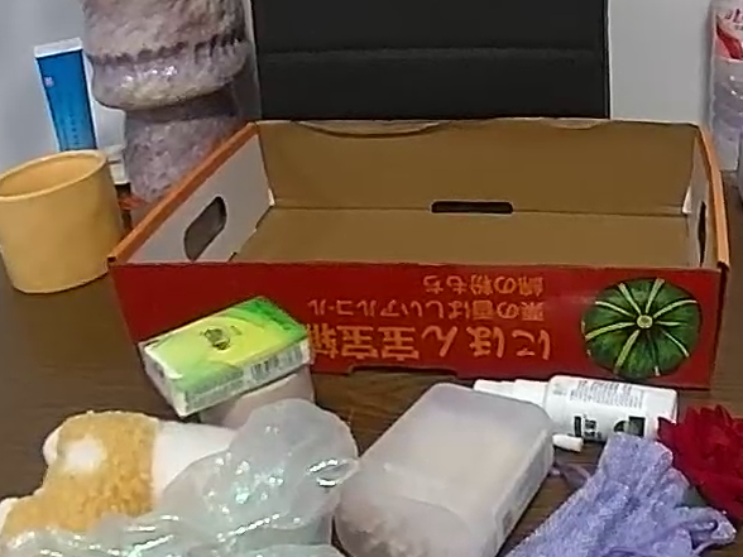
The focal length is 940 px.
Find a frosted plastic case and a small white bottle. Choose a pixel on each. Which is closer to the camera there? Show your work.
Frosted plastic case: pixel (445, 481), depth ≈ 36.4 cm
Small white bottle: pixel (597, 399), depth ≈ 43.4 cm
Depths: 36.4 < 43.4
Closer to the camera: frosted plastic case
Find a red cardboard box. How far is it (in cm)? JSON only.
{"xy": [420, 305], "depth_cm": 47.4}
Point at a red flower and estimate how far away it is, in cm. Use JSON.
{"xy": [723, 462], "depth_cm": 38.6}
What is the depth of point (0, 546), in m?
0.337
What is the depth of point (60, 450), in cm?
37.6
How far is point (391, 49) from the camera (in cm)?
62.9
